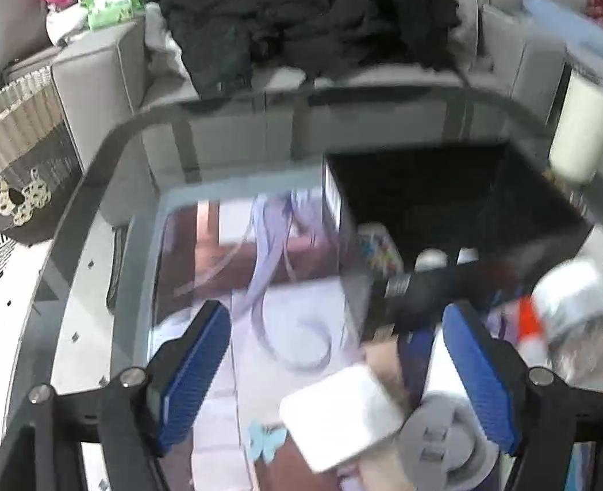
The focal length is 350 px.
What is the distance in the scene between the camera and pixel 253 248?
28.8cm

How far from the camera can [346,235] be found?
0.702ft

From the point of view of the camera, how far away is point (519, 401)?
63 millimetres

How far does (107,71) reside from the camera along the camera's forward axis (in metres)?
0.587

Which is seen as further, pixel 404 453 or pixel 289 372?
pixel 289 372

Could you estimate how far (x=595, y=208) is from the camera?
1.003ft

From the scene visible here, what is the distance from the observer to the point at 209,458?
0.176 metres

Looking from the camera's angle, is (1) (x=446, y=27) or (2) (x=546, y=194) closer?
(2) (x=546, y=194)

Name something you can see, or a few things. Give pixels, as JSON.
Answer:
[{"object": "glass bench", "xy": [225, 134]}]

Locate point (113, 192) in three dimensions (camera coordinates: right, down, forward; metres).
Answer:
(-0.213, -0.054, 0.355)

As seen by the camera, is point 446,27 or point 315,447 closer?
point 315,447

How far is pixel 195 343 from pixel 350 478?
0.139 metres

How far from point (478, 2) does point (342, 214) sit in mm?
1036

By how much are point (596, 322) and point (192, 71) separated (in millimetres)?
851

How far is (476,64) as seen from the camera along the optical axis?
0.838 m

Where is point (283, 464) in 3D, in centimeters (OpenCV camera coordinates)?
(-1.3, 12.5, 17.4)

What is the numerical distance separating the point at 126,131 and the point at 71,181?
2.098ft

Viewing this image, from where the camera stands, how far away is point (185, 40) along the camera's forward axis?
29.16 inches
